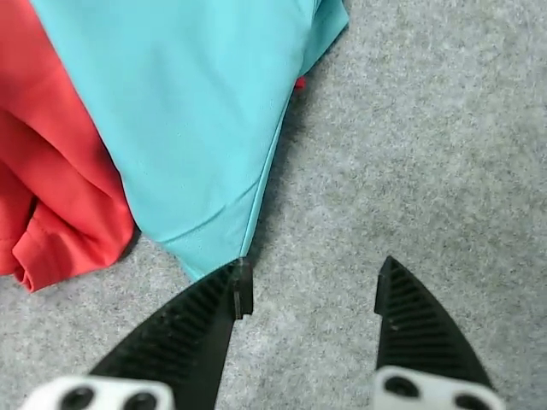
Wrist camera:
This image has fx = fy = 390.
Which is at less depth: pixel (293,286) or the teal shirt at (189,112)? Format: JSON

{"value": "teal shirt at (189,112)"}

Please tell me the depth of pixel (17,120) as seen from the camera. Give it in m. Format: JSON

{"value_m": 0.171}

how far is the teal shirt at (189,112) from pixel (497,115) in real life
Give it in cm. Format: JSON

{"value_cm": 16.8}

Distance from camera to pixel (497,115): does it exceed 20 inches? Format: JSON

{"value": false}

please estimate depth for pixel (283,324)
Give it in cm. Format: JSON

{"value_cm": 22.1}

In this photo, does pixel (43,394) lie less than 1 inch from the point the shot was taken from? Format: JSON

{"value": false}

